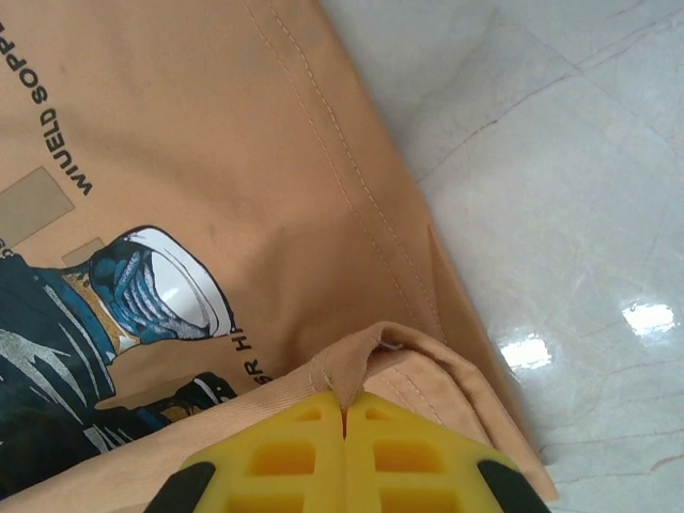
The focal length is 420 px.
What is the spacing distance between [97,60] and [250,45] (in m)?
0.052

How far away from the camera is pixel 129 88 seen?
0.132m

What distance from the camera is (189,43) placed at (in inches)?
4.88

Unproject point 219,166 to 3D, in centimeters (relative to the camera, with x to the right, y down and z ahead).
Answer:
(-3.8, -2.9, 13.4)

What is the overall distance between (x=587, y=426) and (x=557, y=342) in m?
0.035

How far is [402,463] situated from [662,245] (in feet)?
0.324

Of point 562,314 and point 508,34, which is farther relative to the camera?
point 562,314

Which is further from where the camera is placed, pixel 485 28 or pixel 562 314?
pixel 562 314

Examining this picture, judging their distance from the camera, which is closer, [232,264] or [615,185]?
[615,185]

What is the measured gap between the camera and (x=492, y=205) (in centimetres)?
12.2

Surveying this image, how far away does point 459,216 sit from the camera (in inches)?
4.93

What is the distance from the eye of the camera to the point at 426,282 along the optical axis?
0.438 feet

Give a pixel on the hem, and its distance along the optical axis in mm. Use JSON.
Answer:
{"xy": [347, 374], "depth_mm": 90}

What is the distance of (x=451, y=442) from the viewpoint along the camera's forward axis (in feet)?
0.222

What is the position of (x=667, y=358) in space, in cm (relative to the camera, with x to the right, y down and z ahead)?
(10.1, 3.1, 12.6)

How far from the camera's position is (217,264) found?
0.146 meters

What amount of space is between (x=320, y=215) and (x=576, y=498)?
0.454 ft

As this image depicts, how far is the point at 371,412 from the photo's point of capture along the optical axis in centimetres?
8.1
